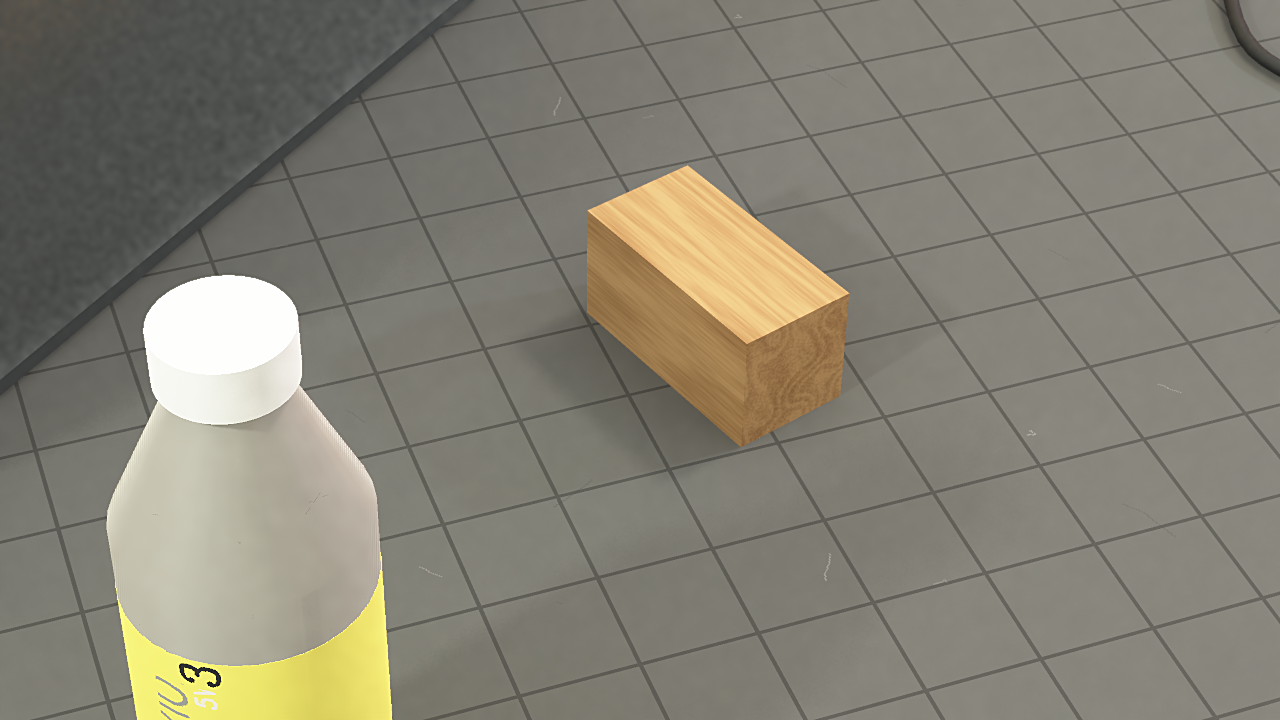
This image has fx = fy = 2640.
Query: Need the camera-distance difference: the block near (716, 304) minus the bottle near (245, 526).
Result: About 0.203 m further away.
Query: How far is pixel (984, 405) to the bottle near (245, 526)?
Result: About 0.291 m apart.
Query: Find the distance between pixel (984, 405) and the camera.
Result: 0.756 m or so.
Query: What's the range from the camera to pixel (387, 599)?
Result: Depth: 0.695 m.
Query: Is the separation between pixel (702, 118) and the camera under 1.4 m? Return a boolean.
Result: True
Query: From the camera's point of view, how much farther is pixel (1114, 61) than pixel (680, 365)?
Result: The gap is 0.137 m.
Query: What's the range from the camera to pixel (609, 279)?
Result: The depth is 0.765 m.
